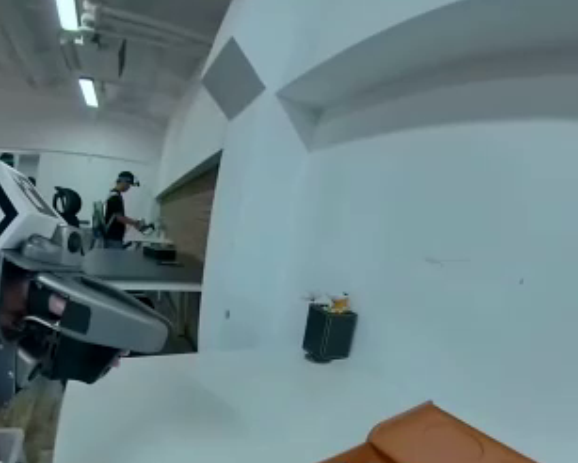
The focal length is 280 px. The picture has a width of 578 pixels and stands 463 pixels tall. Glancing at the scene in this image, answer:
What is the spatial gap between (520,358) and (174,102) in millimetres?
6723

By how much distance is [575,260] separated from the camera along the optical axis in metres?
0.31

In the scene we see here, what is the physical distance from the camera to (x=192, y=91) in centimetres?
364.6

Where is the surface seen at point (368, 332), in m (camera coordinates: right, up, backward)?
(0.193, -0.245, -0.653)

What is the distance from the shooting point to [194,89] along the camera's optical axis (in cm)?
358.5

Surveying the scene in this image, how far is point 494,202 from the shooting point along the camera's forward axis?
1.506 feet

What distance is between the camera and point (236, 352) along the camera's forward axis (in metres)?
0.65

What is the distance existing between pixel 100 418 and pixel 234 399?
22.0 centimetres

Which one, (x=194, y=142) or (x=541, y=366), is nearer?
(x=541, y=366)

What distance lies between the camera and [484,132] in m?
0.51

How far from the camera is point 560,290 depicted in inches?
12.50

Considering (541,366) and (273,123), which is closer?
(541,366)

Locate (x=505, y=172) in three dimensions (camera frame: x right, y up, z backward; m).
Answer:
(0.390, 0.137, -0.453)

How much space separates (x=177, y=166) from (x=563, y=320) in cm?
351.4

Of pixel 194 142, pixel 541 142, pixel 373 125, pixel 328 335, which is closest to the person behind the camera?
pixel 541 142

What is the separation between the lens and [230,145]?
128.3 cm

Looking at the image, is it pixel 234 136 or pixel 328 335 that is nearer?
pixel 328 335

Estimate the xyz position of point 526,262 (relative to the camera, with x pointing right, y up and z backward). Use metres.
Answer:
(0.393, -0.027, -0.379)

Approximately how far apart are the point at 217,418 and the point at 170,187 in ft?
12.41

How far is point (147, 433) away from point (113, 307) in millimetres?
265

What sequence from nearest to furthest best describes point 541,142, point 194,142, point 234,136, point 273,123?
point 541,142
point 273,123
point 234,136
point 194,142

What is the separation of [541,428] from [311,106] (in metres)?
1.16

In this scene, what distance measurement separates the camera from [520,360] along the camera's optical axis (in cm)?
33.5
